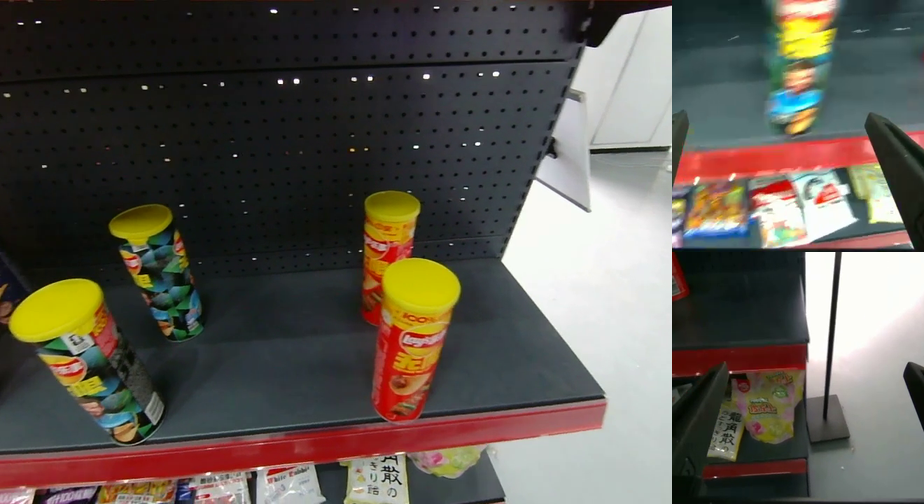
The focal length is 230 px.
[request] what depth is the spot at <921, 217> at
A: 47 mm B: 90 mm C: 24 mm
[reply] B
[request] what depth is the patterned can seen at <800, 70> at
A: 228 mm B: 762 mm C: 1393 mm D: 417 mm
[reply] A
[request] what depth is the spot at <916, 206> at
A: 158 mm B: 93 mm C: 55 mm
[reply] B
[request] what depth is the spot at <896, 172> at
A: 180 mm B: 107 mm C: 303 mm D: 64 mm
[reply] B
